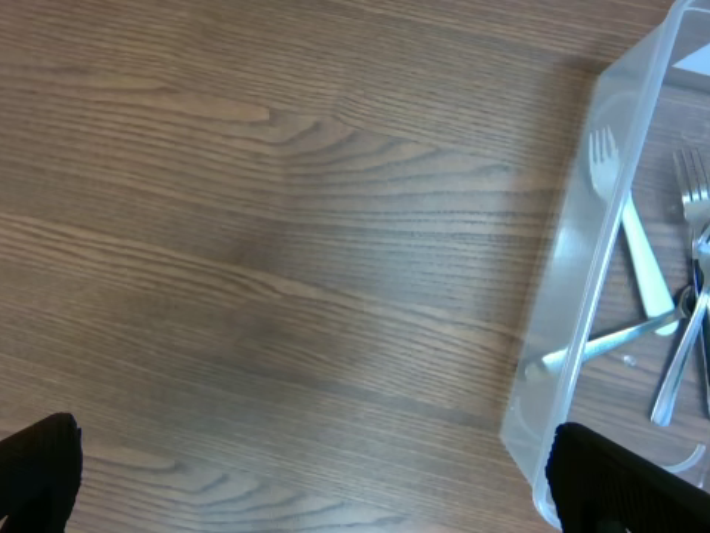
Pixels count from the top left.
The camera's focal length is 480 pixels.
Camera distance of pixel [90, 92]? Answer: 0.358 meters.
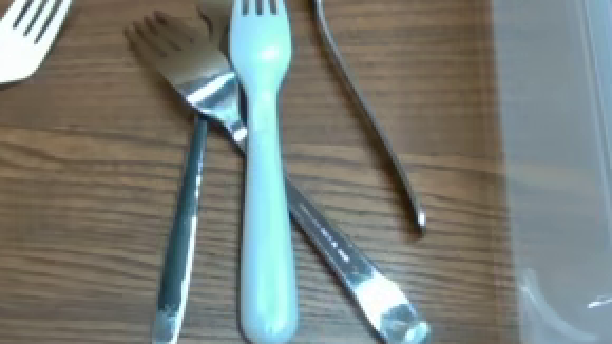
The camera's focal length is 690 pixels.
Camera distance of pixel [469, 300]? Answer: 0.280 meters.
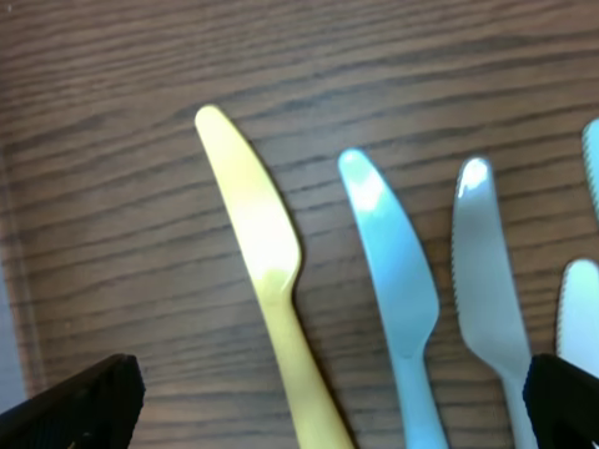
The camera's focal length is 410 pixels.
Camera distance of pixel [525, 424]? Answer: 0.152 meters.
